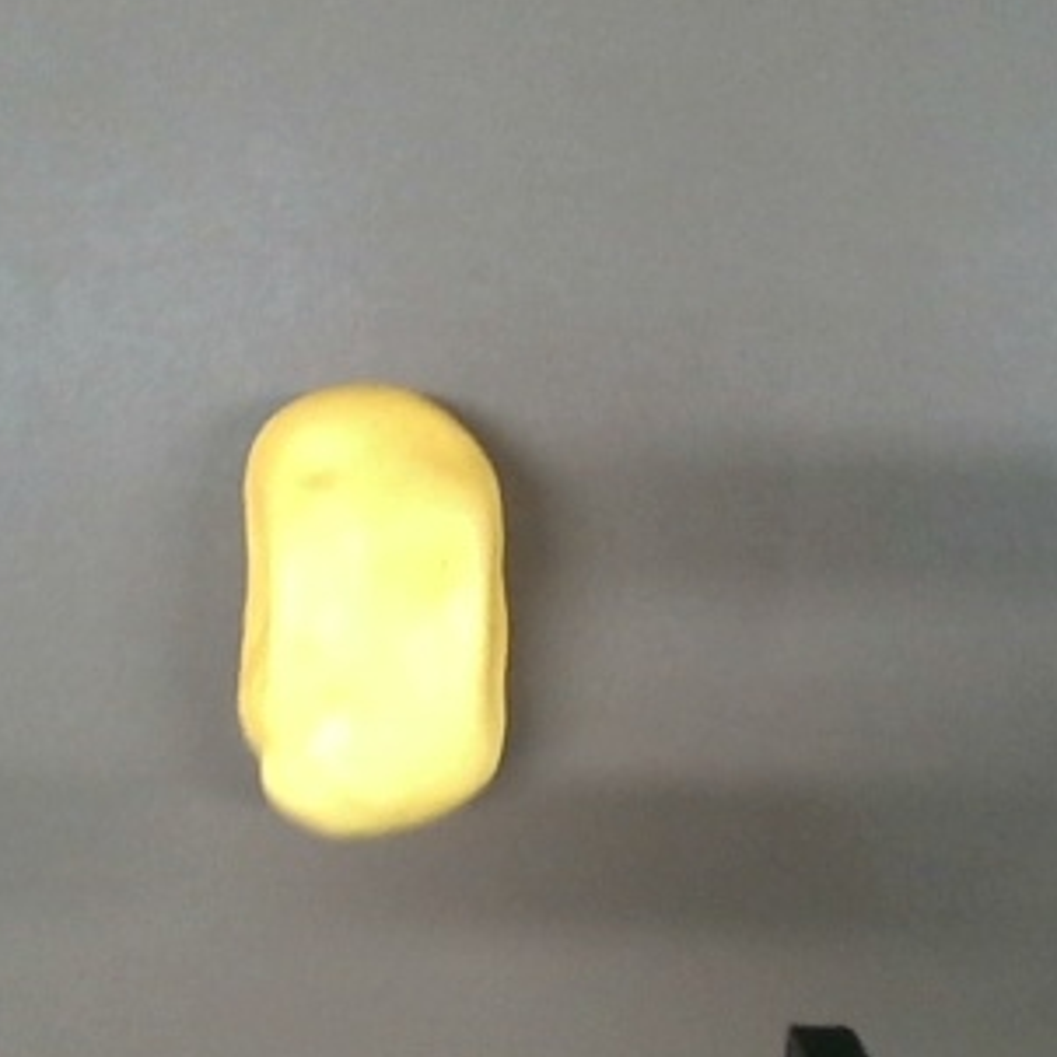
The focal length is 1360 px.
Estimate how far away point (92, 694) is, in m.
0.31
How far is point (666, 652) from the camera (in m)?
0.30
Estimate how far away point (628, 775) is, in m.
0.30
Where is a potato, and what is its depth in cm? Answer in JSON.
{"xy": [372, 610], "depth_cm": 25.6}
